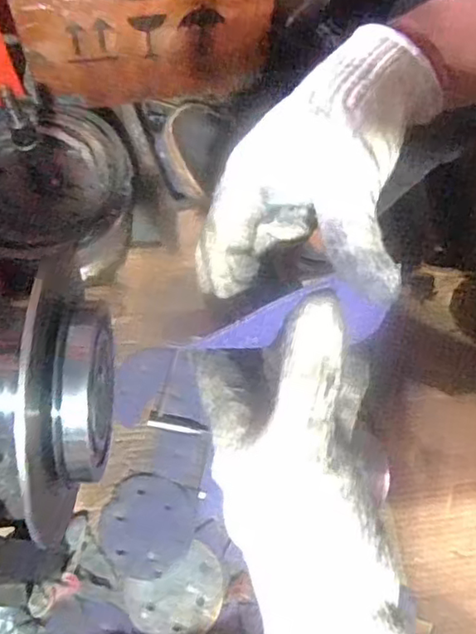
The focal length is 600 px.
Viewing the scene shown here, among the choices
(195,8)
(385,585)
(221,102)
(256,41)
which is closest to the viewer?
(385,585)

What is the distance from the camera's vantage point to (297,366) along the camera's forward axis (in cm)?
25.7

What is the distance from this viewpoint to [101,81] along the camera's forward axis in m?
0.715

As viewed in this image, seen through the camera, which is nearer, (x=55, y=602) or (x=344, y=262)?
(x=344, y=262)

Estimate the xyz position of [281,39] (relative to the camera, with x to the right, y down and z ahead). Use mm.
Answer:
(53, -348, 721)

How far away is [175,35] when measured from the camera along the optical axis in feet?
2.204

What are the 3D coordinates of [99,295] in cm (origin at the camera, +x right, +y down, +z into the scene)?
(-19.6, -3.4, 83.1)

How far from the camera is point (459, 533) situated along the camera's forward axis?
808 millimetres

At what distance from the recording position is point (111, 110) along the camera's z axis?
0.766 m

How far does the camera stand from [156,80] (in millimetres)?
732

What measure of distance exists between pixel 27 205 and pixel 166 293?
0.243 m

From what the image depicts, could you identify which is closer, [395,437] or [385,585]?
[385,585]

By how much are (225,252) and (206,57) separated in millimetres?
507

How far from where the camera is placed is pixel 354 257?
26.6 centimetres

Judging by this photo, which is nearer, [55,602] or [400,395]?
[55,602]

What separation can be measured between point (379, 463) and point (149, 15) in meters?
0.620

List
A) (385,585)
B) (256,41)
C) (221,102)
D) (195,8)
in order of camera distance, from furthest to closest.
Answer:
1. (221,102)
2. (256,41)
3. (195,8)
4. (385,585)

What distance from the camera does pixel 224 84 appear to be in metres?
0.765

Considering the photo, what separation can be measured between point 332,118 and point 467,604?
725 mm

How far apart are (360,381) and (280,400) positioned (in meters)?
0.120

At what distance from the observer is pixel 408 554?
80.5cm

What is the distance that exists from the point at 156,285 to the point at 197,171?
0.227m

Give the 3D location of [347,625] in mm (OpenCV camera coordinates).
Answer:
(40, 113, 236)
